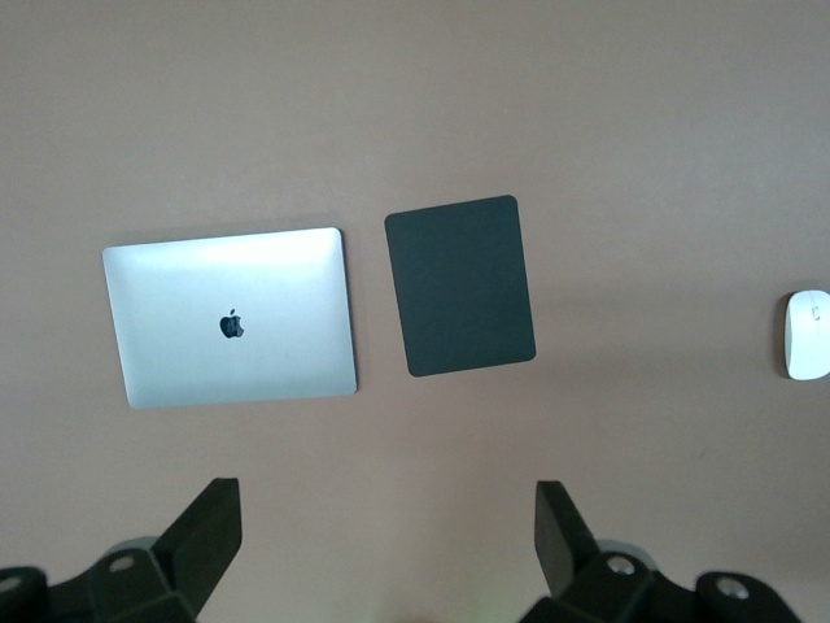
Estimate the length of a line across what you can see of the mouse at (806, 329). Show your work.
Actual size: about 11.3 cm
Endpoints: (806, 291), (806, 380)
Apparent size = 380 - 291 = 89 px
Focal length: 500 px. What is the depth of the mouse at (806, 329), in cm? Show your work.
Depth = focal length * actual size / apparent size = 500 * 11.3 / 89 = 63.5 cm
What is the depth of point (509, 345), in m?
0.641
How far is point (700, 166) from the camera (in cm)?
60.5
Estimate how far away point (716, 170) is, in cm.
60.5
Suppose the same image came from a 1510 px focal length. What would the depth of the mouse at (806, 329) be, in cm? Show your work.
Depth = focal length * actual size / apparent size = 1510 * 11.3 / 89 = 191.7 cm
